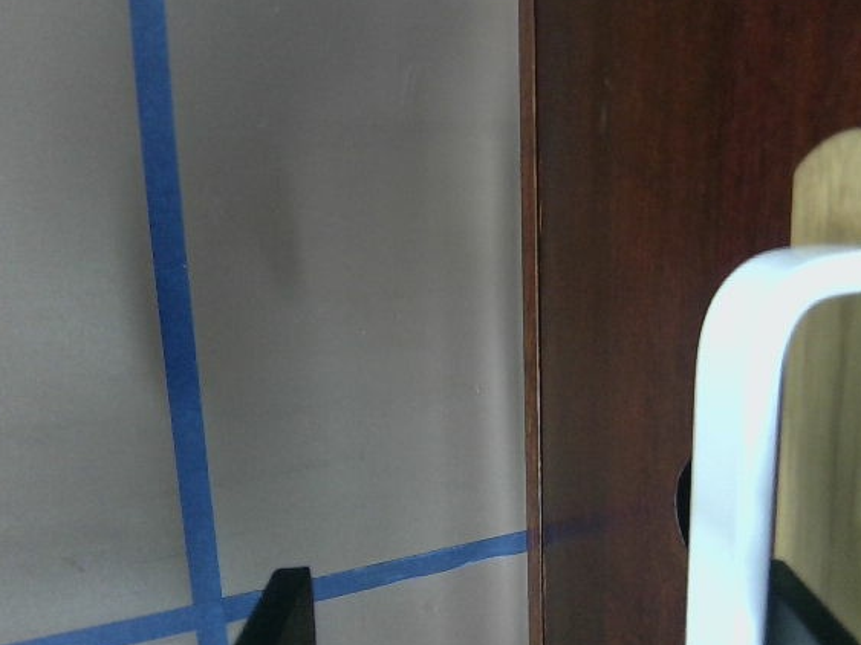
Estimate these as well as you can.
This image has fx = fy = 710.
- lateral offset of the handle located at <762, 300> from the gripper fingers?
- Looks like 1.5 inches to the right.
